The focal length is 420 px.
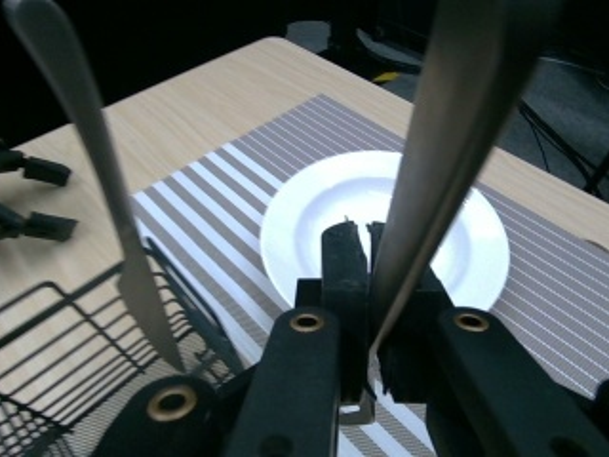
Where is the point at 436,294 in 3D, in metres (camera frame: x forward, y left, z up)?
(0.077, -0.025, -0.012)

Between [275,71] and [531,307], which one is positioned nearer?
[531,307]

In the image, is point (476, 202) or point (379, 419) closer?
point (379, 419)

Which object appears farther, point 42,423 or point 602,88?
point 602,88

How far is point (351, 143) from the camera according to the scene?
19.11 inches

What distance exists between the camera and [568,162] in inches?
53.34

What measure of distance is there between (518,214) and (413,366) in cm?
38.3

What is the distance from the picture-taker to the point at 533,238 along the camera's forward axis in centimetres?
38.5

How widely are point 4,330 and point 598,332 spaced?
0.487 m

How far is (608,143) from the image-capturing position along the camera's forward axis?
1403 mm

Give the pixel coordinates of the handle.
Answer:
(455, 122)

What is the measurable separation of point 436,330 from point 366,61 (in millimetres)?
1794

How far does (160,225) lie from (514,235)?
0.346 meters

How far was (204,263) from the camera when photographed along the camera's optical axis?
0.385 m

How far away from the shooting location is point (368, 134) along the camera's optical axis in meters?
0.495

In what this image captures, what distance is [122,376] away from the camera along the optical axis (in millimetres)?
320

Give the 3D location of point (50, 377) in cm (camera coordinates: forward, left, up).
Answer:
(32.4, 19.3, -11.4)

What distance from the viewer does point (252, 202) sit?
0.430 metres
